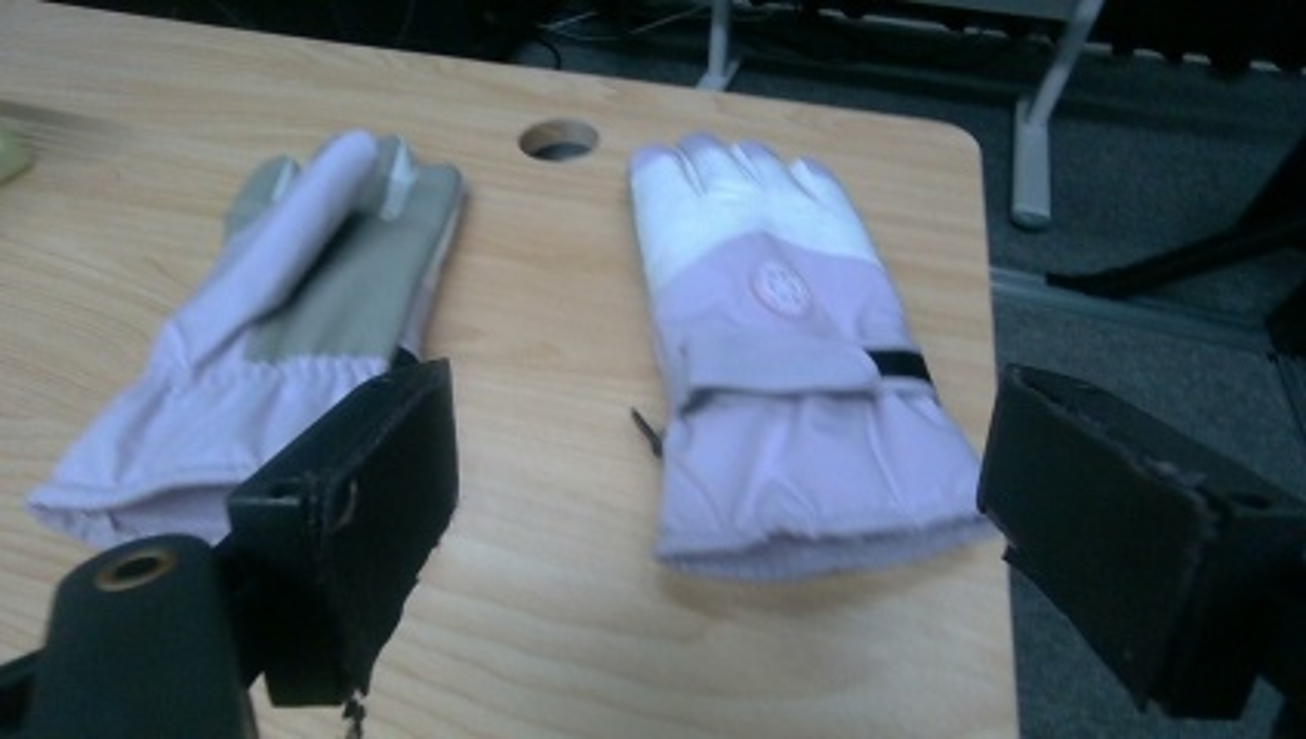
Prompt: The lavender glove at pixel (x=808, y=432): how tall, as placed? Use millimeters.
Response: 40

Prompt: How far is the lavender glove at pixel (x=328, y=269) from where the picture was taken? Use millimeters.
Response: 305

